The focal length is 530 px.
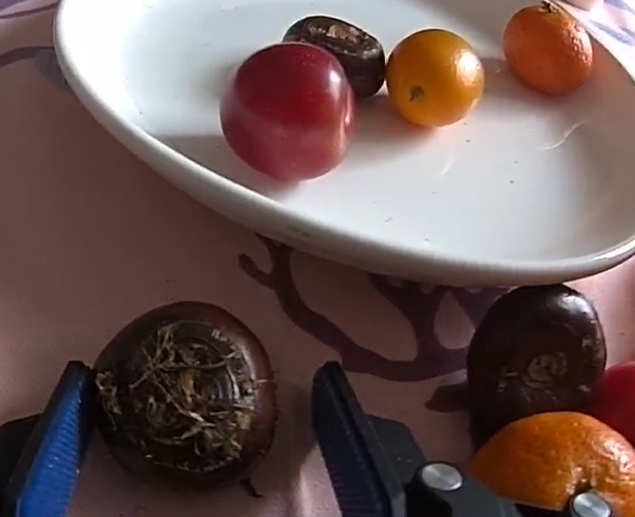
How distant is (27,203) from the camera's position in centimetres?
14.7

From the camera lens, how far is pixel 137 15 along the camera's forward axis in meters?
0.197

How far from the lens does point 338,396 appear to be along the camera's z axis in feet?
0.350

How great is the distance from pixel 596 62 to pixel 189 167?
223 mm

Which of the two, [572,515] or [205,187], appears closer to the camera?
[572,515]

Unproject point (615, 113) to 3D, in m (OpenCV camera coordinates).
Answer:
(0.143, -0.064, 0.213)

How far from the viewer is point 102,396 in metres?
0.104

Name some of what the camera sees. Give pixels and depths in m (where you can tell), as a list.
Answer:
- red plum (286, 108): 0.136 m
- white plate (509, 230): 0.170 m
- dark water chestnut (184, 393)

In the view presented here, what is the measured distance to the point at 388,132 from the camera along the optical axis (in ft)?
0.621

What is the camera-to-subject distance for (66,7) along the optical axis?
0.158 metres

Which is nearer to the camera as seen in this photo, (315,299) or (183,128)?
(315,299)

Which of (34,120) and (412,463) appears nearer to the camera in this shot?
(412,463)

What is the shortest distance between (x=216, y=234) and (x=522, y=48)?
0.563 ft

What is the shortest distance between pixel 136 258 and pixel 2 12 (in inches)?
7.01

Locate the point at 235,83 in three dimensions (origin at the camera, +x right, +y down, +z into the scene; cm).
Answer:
(-2.1, -4.8, 13.8)

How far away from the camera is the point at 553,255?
159 mm

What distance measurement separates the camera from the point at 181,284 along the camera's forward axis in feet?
0.466

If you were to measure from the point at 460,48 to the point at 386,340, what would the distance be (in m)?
0.107
